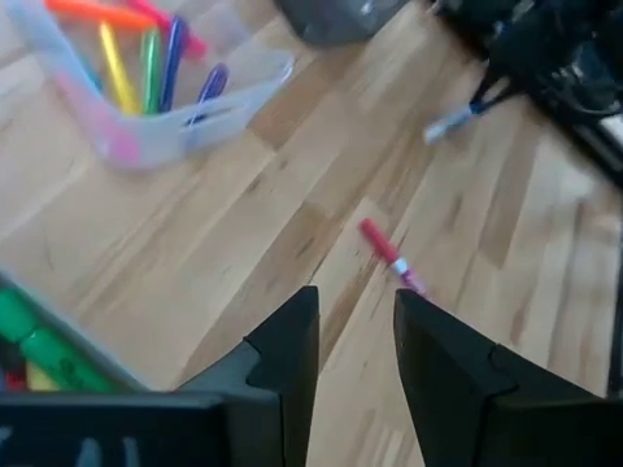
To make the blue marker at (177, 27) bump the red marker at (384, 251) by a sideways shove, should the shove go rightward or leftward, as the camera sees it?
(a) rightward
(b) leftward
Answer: (a)
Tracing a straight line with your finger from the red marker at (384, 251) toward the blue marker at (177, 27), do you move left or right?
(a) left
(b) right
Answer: (a)
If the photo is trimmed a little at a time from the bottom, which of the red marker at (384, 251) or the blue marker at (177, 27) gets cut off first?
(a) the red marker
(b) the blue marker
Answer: (a)
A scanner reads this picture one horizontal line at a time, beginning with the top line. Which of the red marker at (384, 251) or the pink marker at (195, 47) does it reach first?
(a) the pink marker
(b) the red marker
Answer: (a)
